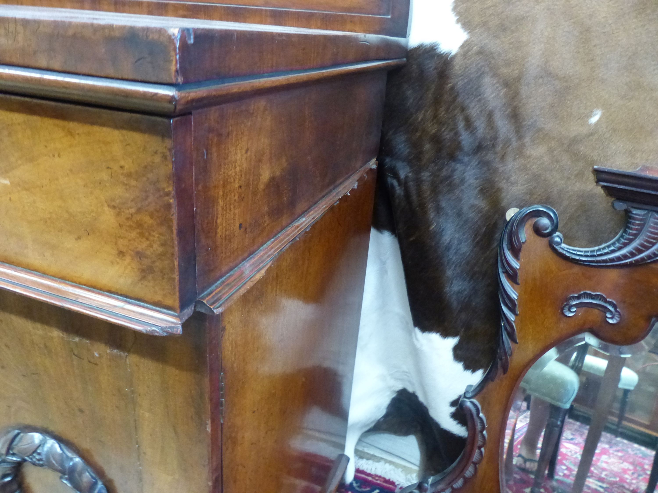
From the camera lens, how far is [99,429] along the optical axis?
0.39 metres

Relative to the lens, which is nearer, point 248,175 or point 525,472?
point 248,175

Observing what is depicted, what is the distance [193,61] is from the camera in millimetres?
222

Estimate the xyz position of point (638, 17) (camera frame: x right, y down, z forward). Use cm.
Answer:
(38, -28, 57)

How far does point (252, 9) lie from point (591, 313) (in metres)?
0.51

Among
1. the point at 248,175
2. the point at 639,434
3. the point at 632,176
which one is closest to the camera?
the point at 248,175

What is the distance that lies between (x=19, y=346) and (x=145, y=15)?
0.95 feet

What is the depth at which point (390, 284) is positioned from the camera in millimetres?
814

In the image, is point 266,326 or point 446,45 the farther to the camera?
point 446,45

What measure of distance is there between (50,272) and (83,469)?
0.66ft

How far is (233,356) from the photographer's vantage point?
0.35 meters

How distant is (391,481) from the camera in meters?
0.95

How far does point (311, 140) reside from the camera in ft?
1.37

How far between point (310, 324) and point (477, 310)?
0.31m

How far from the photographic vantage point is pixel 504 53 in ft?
2.03

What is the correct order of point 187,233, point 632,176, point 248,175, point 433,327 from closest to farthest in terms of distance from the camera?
1. point 187,233
2. point 248,175
3. point 632,176
4. point 433,327

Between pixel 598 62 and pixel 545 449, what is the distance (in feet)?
1.78

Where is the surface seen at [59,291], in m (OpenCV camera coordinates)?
(-0.18, 0.03, 0.31)

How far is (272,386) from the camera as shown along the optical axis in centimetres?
44

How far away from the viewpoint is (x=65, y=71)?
0.24 metres

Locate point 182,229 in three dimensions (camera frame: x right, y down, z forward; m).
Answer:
(-0.08, -0.01, 0.26)

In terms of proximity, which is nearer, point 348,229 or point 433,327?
point 348,229

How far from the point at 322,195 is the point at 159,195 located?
0.80 ft
